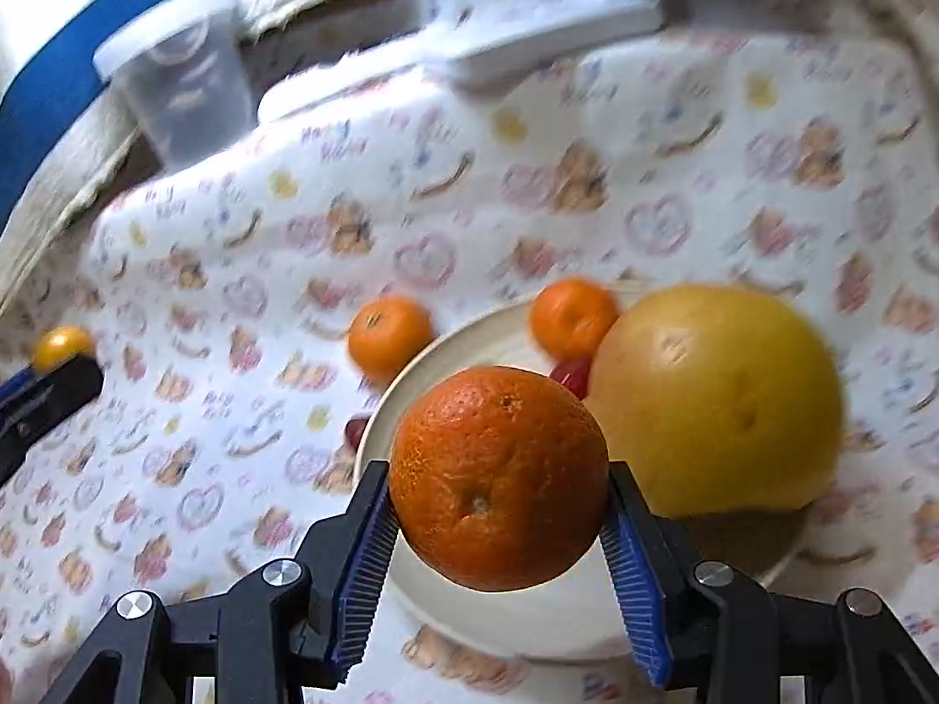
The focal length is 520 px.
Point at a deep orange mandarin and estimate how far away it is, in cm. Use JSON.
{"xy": [499, 475], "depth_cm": 9.6}
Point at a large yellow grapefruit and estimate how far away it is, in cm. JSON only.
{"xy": [719, 399], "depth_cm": 13.1}
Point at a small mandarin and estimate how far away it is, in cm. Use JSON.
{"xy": [571, 319], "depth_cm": 24.3}
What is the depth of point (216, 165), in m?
0.271
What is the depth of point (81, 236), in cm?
30.0
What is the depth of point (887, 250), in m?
0.231
